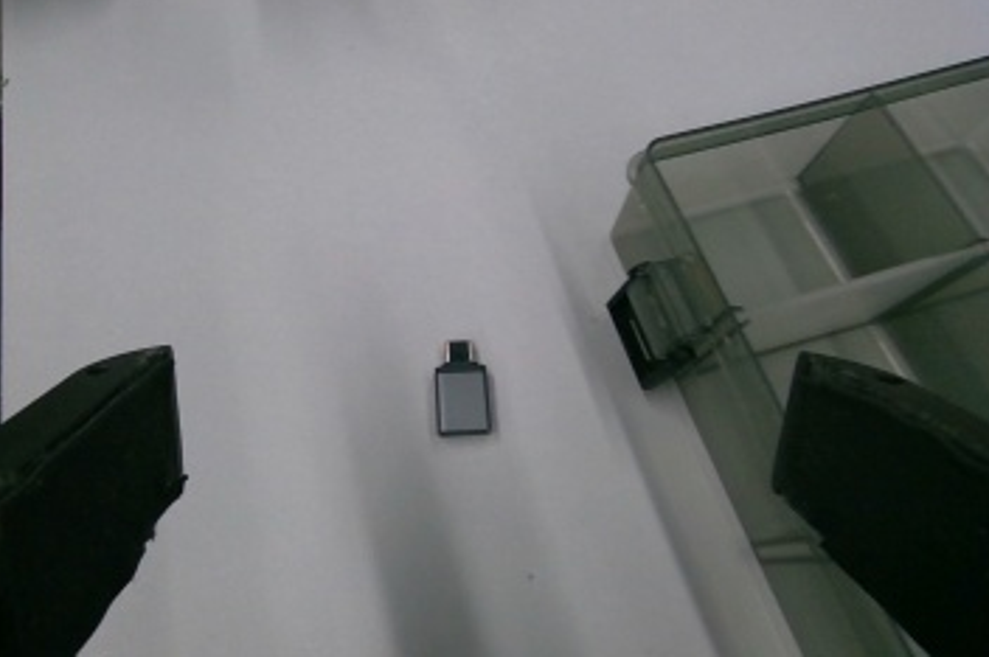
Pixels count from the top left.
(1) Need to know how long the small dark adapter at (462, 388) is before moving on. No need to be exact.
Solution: Estimated 0.03 meters.
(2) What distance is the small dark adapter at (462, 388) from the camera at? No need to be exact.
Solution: Its depth is about 0.17 meters.
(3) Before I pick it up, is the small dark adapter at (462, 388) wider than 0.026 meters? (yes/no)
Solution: No
